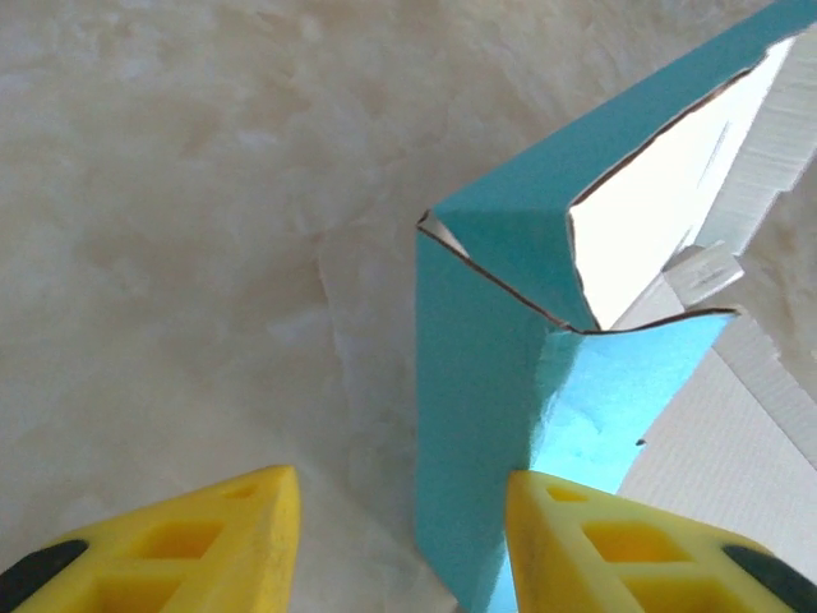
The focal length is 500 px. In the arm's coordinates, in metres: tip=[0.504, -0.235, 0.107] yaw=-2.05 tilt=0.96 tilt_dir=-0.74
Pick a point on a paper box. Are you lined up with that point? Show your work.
Paper box: pixel (517, 377)
Spot straight below the gripper: (313, 521)
Error right in the picture ≈ 0.010 m
Error up in the picture ≈ 0.016 m
Picture right, in the arm's axes = (cos(yaw), sin(yaw)) = (cos(-2.05), sin(-2.05)) = (-0.461, -0.887)
Picture up, in the arm's axes = (-sin(yaw), cos(yaw)) = (0.887, -0.461)
Move = error right · picture right + error up · picture up = 0.010 · (-0.461, -0.887) + 0.016 · (0.887, -0.461) = (0.010, -0.016) m
Target = tip + move = (0.504, -0.235) + (0.010, -0.016) = (0.514, -0.251) m
Distance to move = √(0.010² + (-0.016)²) = 0.019 m
Lined up (within 0.02 m)? 0.019 < 0.02, so yes
